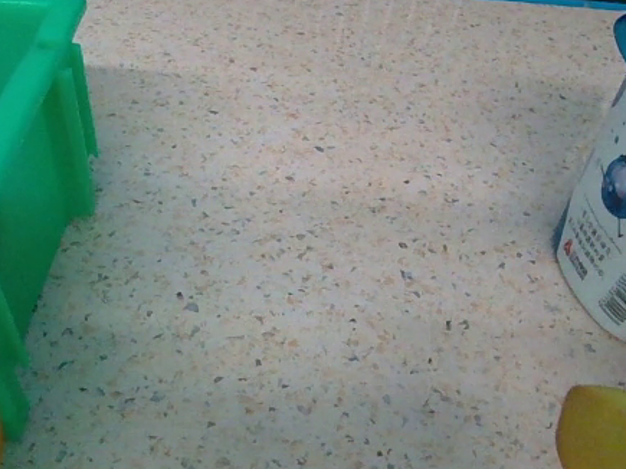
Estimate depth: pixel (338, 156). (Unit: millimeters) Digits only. 271
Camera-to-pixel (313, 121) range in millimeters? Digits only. 287
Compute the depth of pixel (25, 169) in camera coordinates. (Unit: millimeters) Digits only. 159
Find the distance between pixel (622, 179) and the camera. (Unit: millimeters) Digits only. 194
